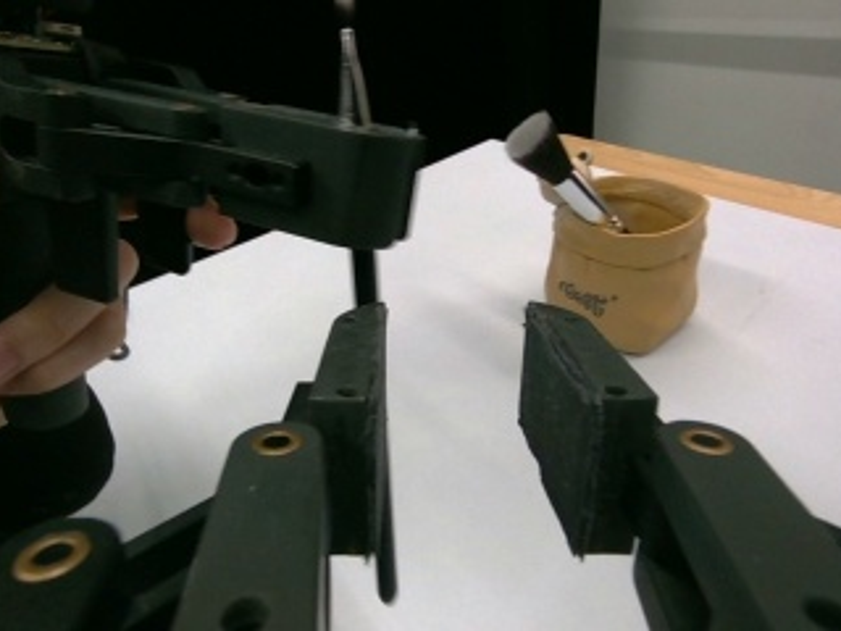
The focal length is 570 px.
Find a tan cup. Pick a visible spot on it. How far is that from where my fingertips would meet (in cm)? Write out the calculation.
Where the fingertips would meet: pixel (451, 348), depth: about 11.2 cm
Tan cup: pixel (621, 274), depth: about 29.4 cm
Forward = object depth - fingertip depth = 29.4 - 11.2 = 18.2 cm
Right of the fingertips: about 10.2 cm
Down from the fingertips: about -2.7 cm
Distance = sqrt(forward^2 + right^2 + down^2) = sqrt(18.2^2 + 10.2^2 + (-2.7)^2) = 21.0 cm
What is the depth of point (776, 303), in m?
0.336
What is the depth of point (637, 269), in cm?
29.0
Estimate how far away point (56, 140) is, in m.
0.103
